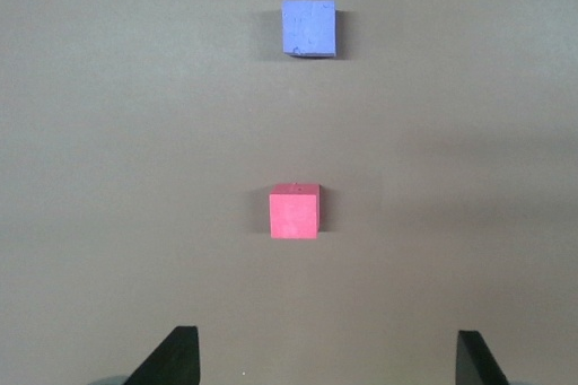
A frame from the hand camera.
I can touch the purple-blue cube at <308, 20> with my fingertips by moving 4.5 centimetres to the left, 22.8 centimetres up and 36.5 centimetres forward.
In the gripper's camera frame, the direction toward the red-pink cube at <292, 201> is up.
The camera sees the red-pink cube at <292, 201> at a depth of 55.8 centimetres.
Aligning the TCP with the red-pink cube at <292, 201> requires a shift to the left.
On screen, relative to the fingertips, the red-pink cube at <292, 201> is higher.
